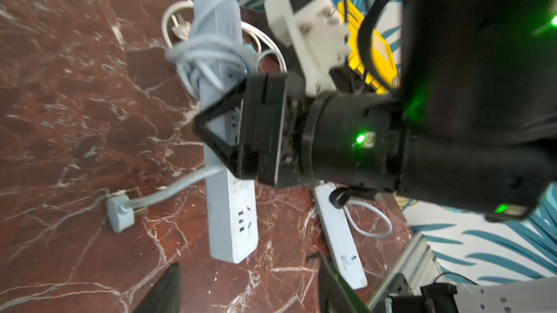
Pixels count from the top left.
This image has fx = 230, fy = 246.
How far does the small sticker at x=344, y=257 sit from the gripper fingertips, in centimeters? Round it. Around 39 cm, I'd say.
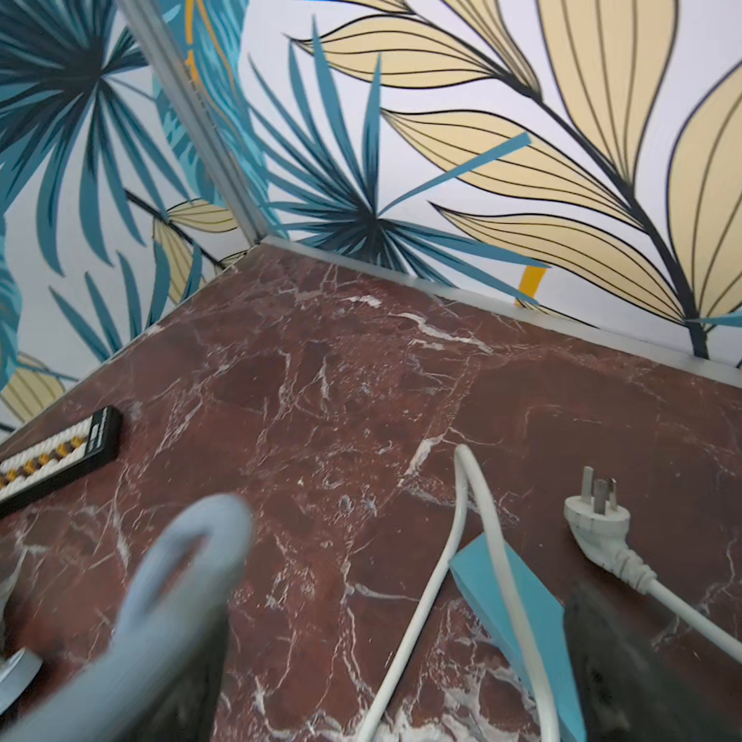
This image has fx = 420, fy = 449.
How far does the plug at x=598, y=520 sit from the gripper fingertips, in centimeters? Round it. Around 19 cm, I'd say.
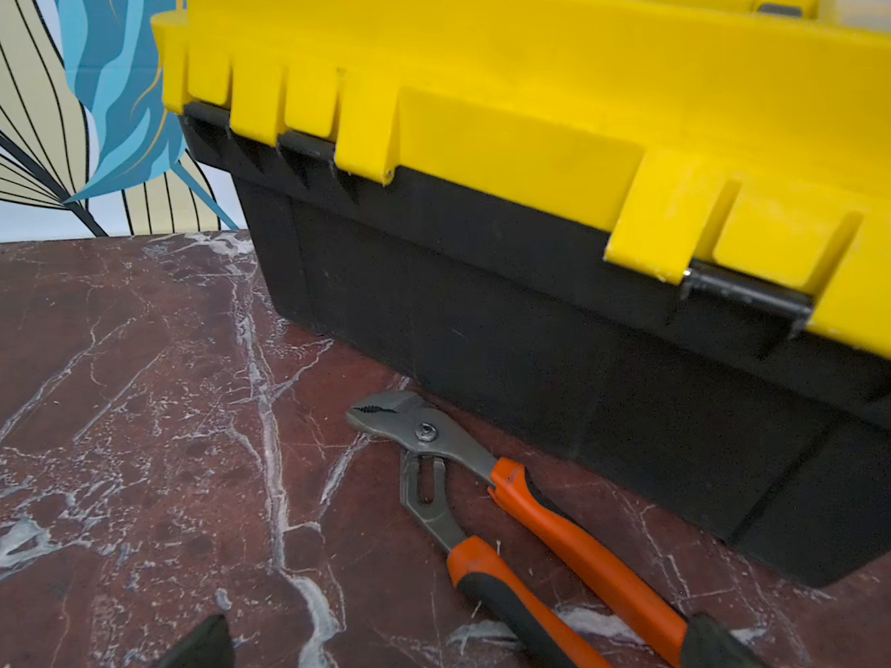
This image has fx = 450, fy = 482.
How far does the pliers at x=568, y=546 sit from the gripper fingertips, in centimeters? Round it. Around 11 cm, I'd say.
